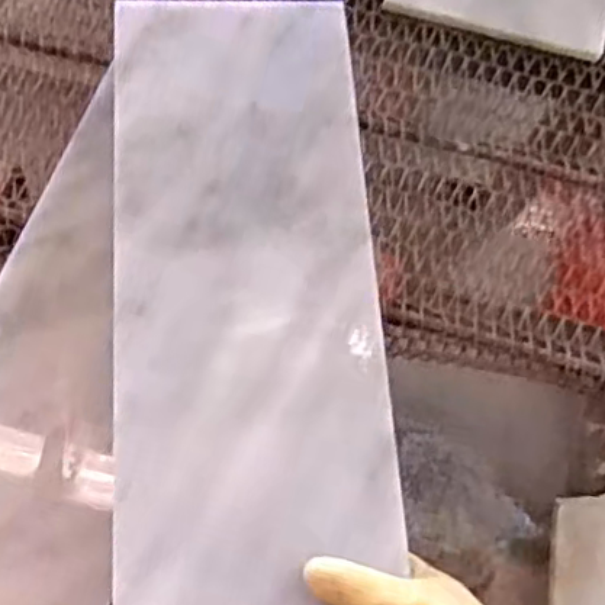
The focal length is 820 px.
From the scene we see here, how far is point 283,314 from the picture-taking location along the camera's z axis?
49.1cm

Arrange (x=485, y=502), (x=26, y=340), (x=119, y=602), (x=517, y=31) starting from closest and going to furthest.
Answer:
(x=119, y=602), (x=26, y=340), (x=517, y=31), (x=485, y=502)

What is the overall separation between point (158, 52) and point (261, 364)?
0.228 meters

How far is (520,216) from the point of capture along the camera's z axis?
62.3 centimetres

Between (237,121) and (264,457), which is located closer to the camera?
(264,457)

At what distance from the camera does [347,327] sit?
19.43 inches

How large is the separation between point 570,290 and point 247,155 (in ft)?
0.830

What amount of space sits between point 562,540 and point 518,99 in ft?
2.433

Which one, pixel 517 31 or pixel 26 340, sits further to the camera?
pixel 517 31

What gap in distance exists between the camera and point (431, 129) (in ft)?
2.038

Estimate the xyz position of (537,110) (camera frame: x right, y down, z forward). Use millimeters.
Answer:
(165, -136, 647)

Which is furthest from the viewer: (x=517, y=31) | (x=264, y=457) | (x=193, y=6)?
(x=517, y=31)

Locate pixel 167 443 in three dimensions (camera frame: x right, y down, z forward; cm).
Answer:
(-7.4, 7.8, 44.3)

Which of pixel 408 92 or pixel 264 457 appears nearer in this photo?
pixel 264 457

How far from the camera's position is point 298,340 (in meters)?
0.484

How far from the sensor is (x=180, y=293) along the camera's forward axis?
0.483m

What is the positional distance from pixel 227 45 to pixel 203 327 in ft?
0.683

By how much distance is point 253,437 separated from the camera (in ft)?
1.491

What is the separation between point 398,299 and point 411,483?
0.886m

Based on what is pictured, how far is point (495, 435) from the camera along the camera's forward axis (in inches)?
57.72

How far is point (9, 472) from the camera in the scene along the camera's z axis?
0.486 meters

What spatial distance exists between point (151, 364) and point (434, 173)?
0.860 ft

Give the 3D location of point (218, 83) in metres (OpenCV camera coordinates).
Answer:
(-0.057, -0.143, 0.554)
